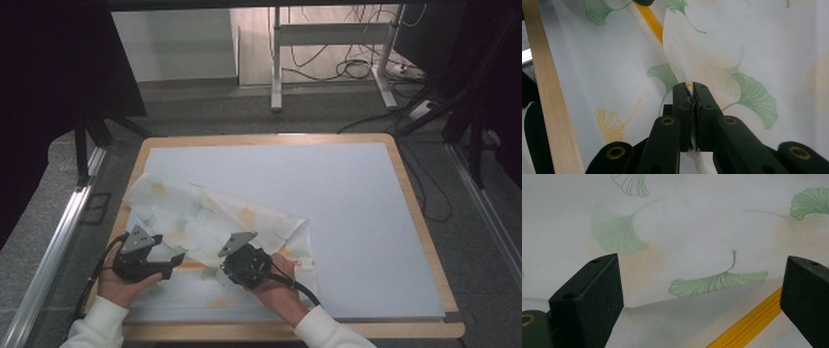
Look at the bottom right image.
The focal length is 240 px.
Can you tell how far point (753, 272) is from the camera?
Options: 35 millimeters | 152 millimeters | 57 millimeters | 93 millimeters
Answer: 152 millimeters
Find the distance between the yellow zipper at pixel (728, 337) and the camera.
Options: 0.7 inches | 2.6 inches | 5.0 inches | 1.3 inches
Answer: 5.0 inches
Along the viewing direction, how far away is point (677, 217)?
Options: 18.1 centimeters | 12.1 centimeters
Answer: 18.1 centimeters
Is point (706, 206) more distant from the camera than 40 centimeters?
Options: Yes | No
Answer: No
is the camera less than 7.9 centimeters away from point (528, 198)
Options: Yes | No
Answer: No
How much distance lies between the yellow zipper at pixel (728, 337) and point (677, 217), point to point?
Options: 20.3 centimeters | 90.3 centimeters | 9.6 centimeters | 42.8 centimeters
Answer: 9.6 centimeters
